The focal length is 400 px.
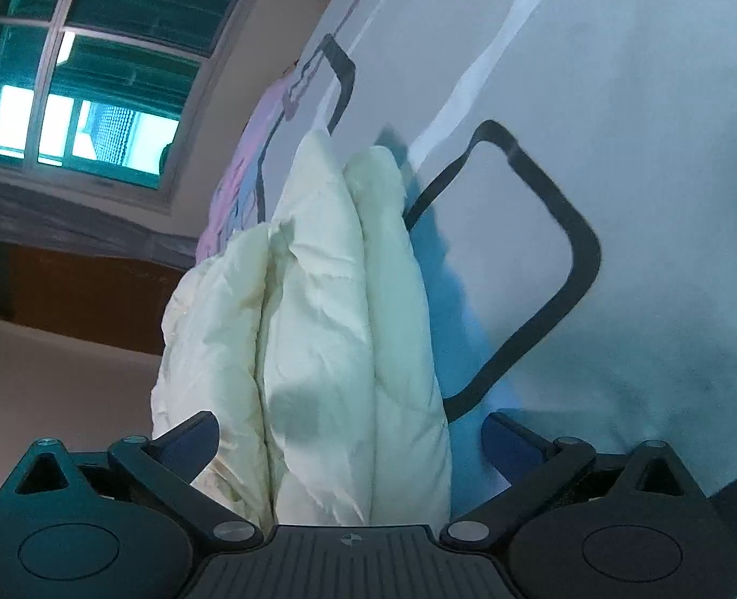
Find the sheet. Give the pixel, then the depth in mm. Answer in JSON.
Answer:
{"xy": [646, 218], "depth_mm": 116}

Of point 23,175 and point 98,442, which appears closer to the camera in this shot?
point 23,175

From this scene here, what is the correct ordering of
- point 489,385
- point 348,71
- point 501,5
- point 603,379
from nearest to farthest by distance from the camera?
point 603,379
point 489,385
point 501,5
point 348,71

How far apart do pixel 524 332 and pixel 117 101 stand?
2.335 meters

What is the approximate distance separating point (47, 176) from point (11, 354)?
4.862 ft

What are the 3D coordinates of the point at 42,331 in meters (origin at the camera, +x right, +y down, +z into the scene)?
(-2.553, 0.215, 2.348)

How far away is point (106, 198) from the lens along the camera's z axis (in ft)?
6.410

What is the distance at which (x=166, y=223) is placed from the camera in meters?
2.181

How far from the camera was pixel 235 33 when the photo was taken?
5.194 feet

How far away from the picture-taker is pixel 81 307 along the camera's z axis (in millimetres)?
2325

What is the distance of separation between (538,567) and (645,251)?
4.56 inches

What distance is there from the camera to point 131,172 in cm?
195.8

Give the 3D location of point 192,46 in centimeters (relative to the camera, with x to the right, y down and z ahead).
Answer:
(-87.8, -131.5, 159.3)

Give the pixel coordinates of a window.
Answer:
(84, 84)

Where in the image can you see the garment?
(320, 325)

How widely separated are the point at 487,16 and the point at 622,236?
17.9 cm

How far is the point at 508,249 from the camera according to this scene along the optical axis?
0.564ft

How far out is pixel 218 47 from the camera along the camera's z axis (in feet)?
5.301

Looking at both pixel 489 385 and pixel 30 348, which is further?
pixel 30 348

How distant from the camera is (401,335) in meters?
0.141
